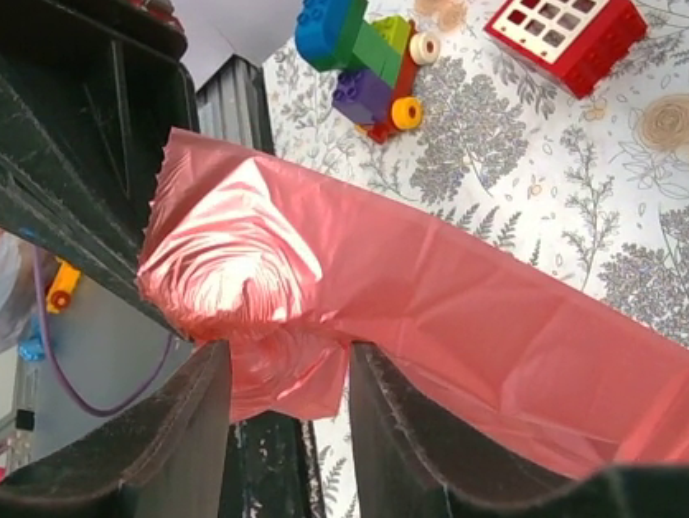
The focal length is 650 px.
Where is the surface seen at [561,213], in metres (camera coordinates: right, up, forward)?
(0.148, 0.031, 0.458)

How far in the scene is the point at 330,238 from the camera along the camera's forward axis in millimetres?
145

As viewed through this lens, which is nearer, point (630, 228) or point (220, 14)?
point (630, 228)

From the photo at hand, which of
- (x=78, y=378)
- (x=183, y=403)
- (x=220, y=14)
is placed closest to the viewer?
(x=183, y=403)

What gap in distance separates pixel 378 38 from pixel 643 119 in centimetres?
22.3

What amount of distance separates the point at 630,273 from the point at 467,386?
0.29 m

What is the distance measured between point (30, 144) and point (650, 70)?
0.43 metres

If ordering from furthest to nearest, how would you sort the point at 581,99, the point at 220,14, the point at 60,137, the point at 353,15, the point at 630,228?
the point at 220,14 → the point at 353,15 → the point at 581,99 → the point at 630,228 → the point at 60,137

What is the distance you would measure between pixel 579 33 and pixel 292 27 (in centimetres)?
44.2

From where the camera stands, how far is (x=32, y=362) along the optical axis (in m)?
0.97

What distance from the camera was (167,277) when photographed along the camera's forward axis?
0.14m

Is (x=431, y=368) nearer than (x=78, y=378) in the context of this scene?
Yes

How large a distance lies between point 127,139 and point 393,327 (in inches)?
3.11

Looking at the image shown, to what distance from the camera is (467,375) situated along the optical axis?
15.8 centimetres

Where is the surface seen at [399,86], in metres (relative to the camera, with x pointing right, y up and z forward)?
(0.048, 0.152, 0.578)

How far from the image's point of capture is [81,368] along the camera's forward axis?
0.85 metres

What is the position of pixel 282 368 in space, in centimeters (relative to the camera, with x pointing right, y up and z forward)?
(-1.6, -2.8, 16.3)

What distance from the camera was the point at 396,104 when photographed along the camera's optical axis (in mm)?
566

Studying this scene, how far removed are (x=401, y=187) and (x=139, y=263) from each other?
1.444 ft

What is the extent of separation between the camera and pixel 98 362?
2.716 feet

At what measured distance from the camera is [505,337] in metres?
0.16

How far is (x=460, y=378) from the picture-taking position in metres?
0.16

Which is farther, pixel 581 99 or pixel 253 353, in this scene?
pixel 581 99
